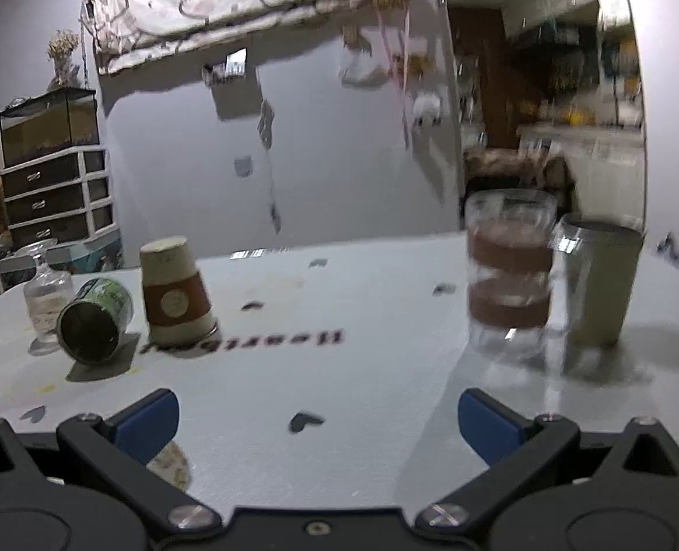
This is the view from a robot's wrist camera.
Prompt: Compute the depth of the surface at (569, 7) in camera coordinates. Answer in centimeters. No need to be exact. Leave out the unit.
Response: 196

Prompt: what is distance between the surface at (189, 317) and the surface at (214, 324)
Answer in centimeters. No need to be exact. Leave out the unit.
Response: 4

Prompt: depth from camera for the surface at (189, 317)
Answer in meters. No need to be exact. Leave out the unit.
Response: 0.43

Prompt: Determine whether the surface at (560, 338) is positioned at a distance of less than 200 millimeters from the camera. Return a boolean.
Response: False

